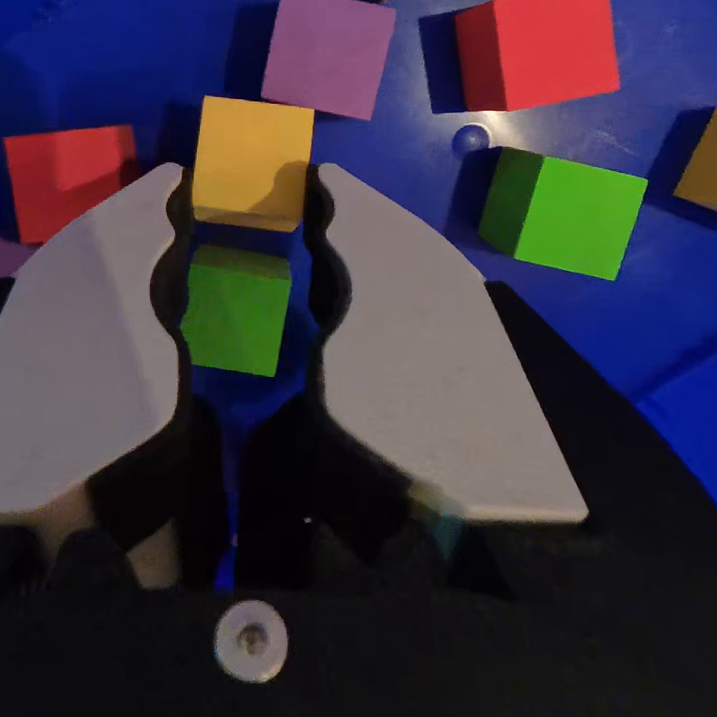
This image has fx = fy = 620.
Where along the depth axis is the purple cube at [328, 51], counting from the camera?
12.6 centimeters

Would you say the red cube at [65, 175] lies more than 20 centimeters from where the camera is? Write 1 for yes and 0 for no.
0

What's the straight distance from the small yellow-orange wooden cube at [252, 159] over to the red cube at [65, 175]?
4.4 centimeters

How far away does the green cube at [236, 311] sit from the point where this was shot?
14.5 centimeters

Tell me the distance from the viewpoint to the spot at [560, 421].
8.2 centimeters

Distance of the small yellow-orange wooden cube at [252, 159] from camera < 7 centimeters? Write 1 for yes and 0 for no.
0

